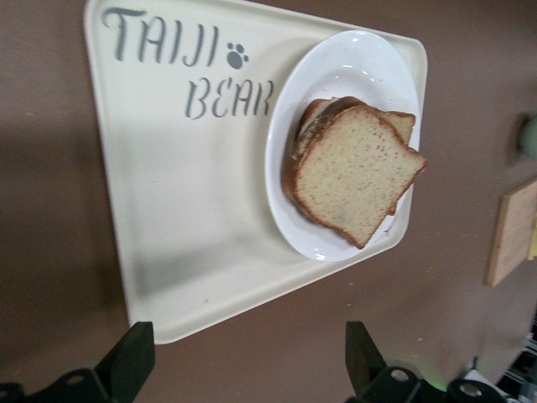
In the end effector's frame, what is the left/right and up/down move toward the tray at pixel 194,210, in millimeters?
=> You'd move 54 mm left and 49 mm up.
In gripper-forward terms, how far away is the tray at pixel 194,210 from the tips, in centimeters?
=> About 11.0 cm.
